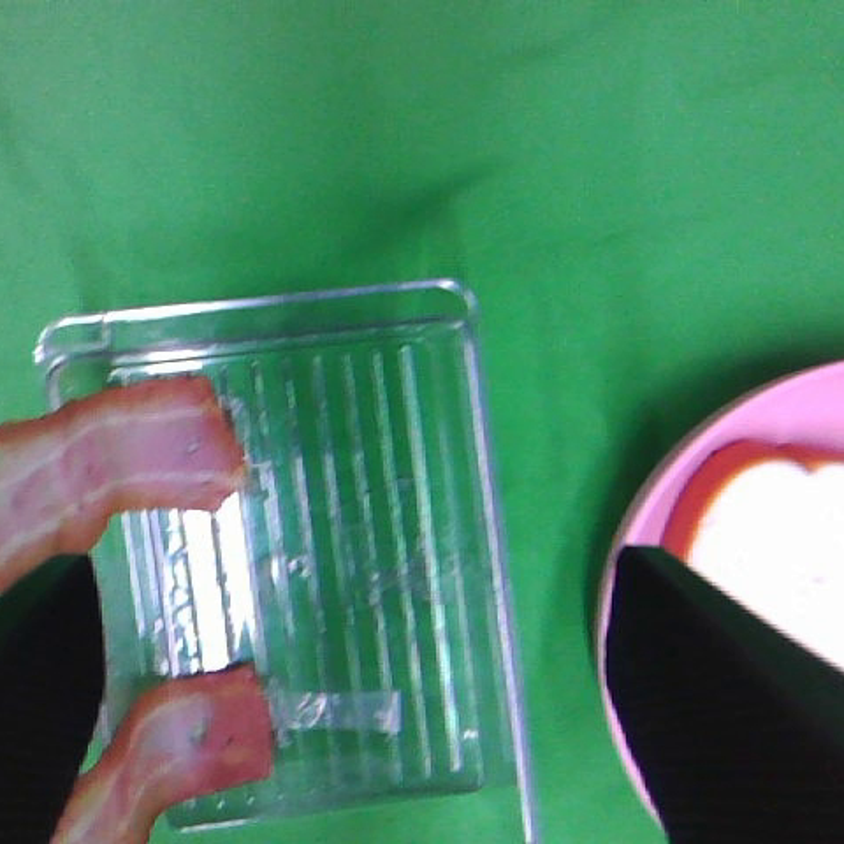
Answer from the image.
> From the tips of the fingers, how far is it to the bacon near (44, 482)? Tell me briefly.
Something like 150 millimeters.
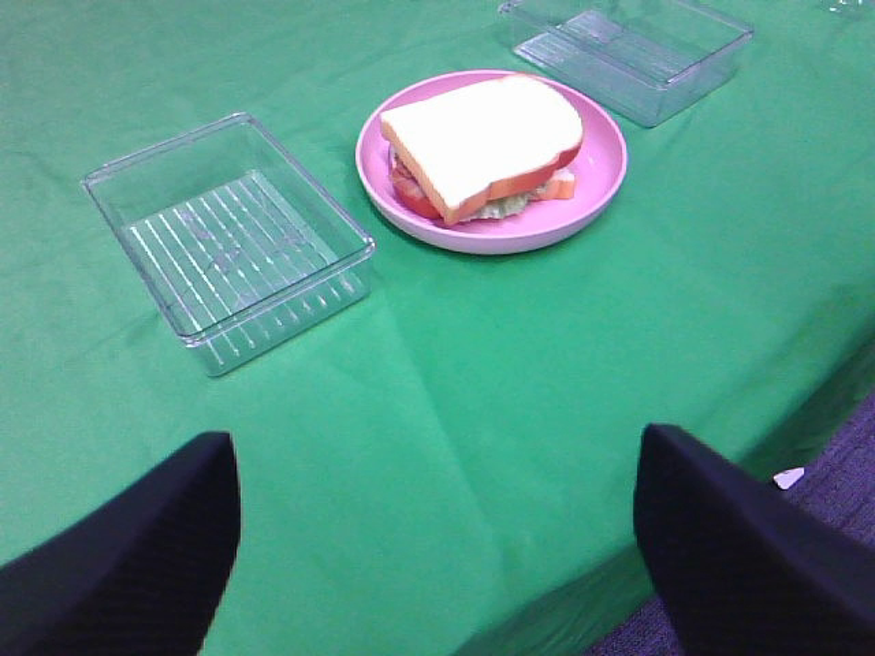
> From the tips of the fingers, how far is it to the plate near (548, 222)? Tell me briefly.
Something like 405 millimeters.
